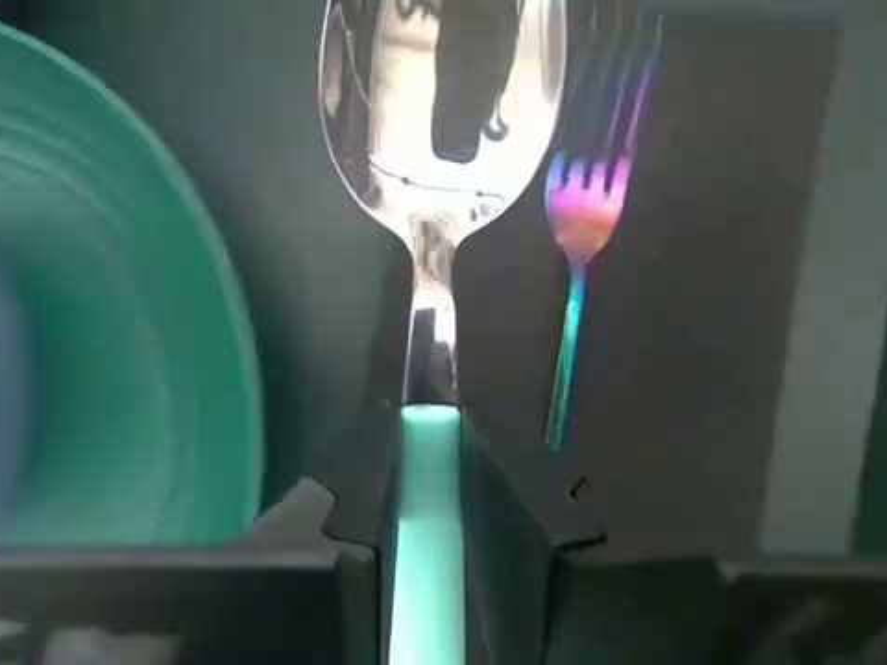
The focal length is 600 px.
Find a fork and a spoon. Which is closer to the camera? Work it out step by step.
Fork: at (586, 183), depth ≈ 17.7 cm
Spoon: at (438, 181), depth ≈ 11.6 cm
Compare the depths: 11.6 < 17.7
Closer to the camera: spoon
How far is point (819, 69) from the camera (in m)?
0.170
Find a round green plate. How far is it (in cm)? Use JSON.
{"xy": [15, 157], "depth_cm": 18.3}
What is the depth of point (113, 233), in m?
0.185
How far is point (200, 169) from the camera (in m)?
0.199
